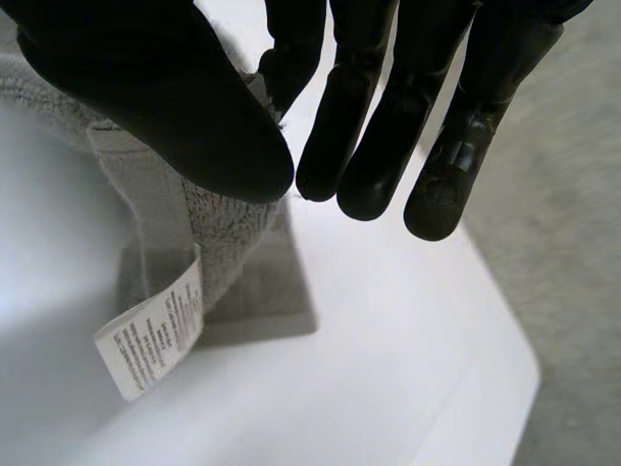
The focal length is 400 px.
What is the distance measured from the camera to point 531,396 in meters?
0.64

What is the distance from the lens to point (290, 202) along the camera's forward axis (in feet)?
1.49

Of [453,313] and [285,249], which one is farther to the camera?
[453,313]

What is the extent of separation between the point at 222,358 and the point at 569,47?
1.999 ft

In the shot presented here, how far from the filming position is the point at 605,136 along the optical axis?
0.56m

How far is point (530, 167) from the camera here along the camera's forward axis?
2.066ft

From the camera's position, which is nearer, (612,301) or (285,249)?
(285,249)

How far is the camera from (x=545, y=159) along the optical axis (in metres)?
0.61

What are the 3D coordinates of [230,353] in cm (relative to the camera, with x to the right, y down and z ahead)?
(-7.2, 10.9, 36.5)

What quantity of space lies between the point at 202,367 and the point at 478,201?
54.4 cm

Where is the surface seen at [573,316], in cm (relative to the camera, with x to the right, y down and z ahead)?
(42.5, 13.5, 65.2)

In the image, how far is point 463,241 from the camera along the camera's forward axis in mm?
696

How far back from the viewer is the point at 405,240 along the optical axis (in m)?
0.58

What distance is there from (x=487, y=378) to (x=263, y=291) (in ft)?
1.29

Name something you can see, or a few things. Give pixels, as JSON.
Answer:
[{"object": "white care label", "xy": [150, 334]}]

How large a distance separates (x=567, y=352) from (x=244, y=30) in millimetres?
713

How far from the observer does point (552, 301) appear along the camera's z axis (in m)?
0.67
